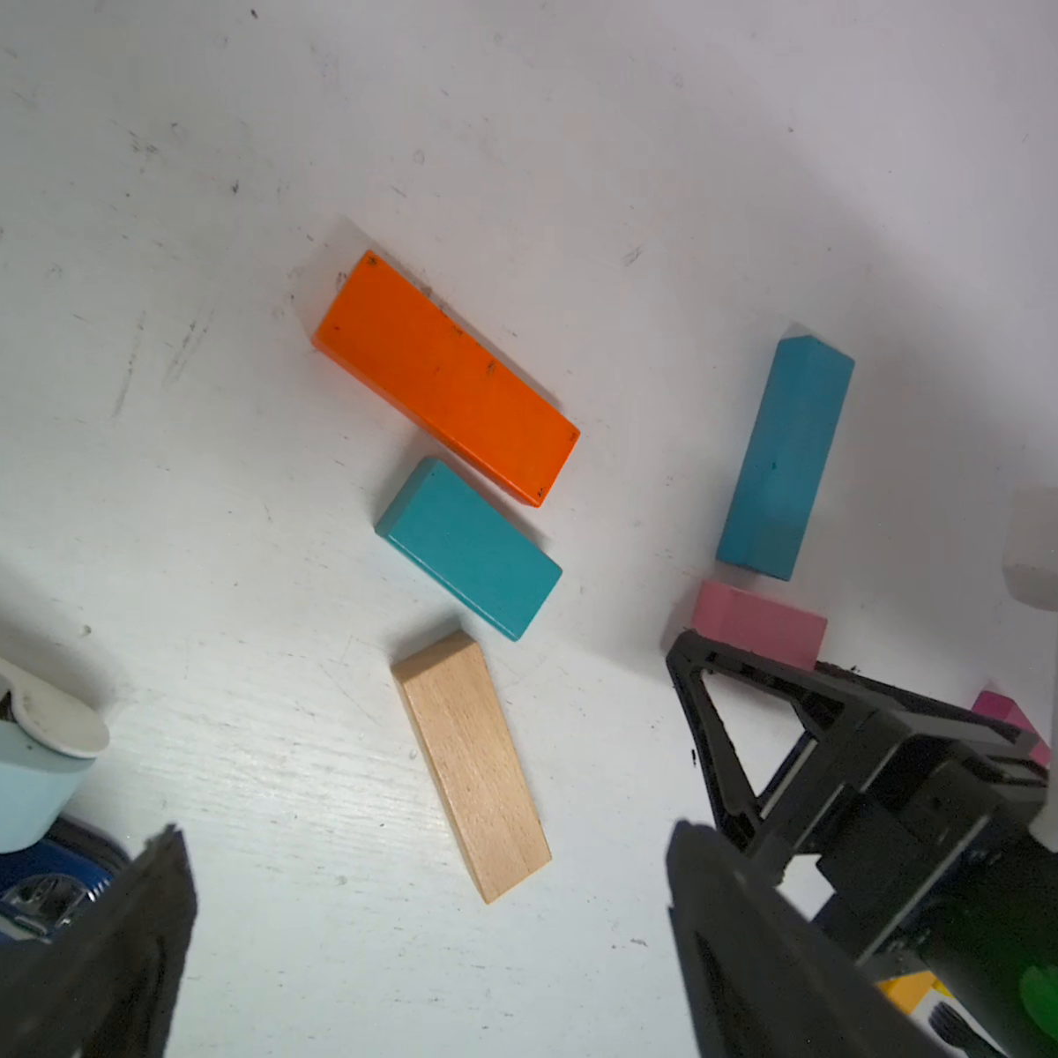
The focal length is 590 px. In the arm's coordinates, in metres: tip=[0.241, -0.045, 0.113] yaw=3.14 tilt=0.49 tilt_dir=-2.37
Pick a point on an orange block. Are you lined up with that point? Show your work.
Orange block: pixel (389, 336)
Spot straight below the gripper: (326, 642)
Offset right in the image ≈ 0.019 m
Offset up in the image ≈ 0.091 m
Image right, in the arm's axes = (cos(yaw), sin(yaw)) = (cos(3.14), sin(3.14)) = (-1.000, 0.002)
Image up, in the arm's axes = (-sin(yaw), cos(yaw)) = (-0.002, -1.000)
Move = offset right × image right + offset up × image up = 0.019 × (-1.000, 0.002) + 0.091 × (-0.002, -1.000) = (-0.019, -0.091) m
Target = tip + move = (0.241, -0.045) + (-0.019, -0.091) = (0.222, -0.136) m
Distance to move = √((-0.019)² + (-0.091)²) = 0.093 m
Lined up (within 0.02 m)? 0.093 ≥ 0.02, so no
